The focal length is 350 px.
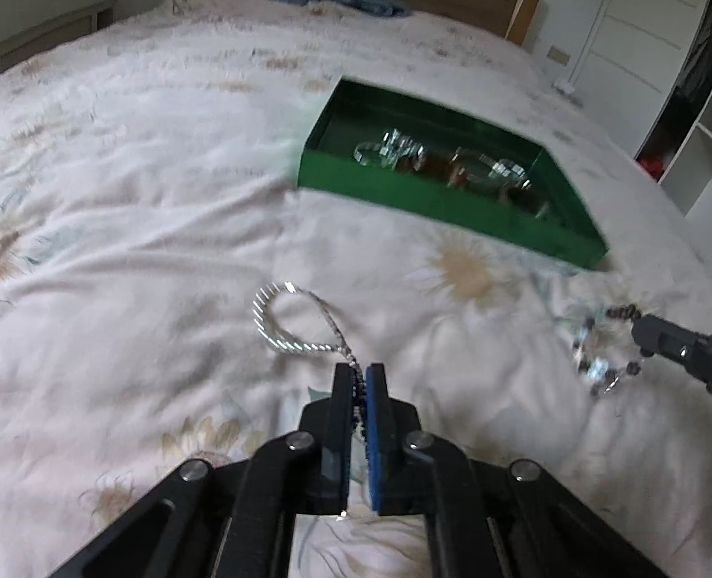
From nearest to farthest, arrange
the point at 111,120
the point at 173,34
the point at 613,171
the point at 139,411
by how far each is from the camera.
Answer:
the point at 139,411, the point at 111,120, the point at 613,171, the point at 173,34

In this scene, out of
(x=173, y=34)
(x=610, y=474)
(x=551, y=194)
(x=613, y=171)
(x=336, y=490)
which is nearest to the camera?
(x=336, y=490)

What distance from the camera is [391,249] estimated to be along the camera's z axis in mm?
235

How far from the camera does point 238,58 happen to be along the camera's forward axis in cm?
47.6

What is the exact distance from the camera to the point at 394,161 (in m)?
0.306

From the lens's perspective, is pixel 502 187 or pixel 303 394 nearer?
pixel 303 394

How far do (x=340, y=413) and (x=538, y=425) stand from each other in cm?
14.8

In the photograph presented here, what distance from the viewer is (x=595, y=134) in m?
0.785

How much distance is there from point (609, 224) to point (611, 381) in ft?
0.878

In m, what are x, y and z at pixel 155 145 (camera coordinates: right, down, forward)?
(-0.188, -0.133, 0.262)

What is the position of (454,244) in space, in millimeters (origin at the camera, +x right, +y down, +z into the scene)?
(75, -34, 253)

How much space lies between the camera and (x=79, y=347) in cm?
14.2

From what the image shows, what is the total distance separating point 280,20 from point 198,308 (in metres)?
1.140

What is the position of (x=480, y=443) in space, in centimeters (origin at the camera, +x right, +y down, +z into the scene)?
(6.6, 8.3, 16.2)

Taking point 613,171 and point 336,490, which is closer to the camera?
point 336,490

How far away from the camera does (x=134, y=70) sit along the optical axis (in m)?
0.397

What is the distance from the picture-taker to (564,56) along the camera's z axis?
149.5 cm

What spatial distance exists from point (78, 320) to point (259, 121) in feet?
0.862

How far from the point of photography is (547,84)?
1.099 metres

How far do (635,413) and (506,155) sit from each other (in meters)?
0.359

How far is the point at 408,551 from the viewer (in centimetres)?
12.1

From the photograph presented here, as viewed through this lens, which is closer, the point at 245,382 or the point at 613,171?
the point at 245,382

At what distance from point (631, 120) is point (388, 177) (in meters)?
1.906
